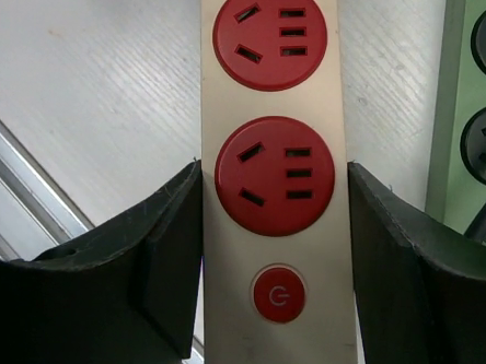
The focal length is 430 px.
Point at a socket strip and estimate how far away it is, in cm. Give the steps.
Pixel: (312, 342)
Edges: (203, 117), (343, 115)
Size in the image = √((343 - 203)² + (117 - 115)²) = 140 px
Actual size ≈ 4.3 cm
Depth = focal length × actual size / size in the image = 430 × 4.3 / 140 = 13.2 cm
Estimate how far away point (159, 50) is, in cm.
22.5
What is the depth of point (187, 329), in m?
0.106
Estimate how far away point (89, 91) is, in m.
0.229
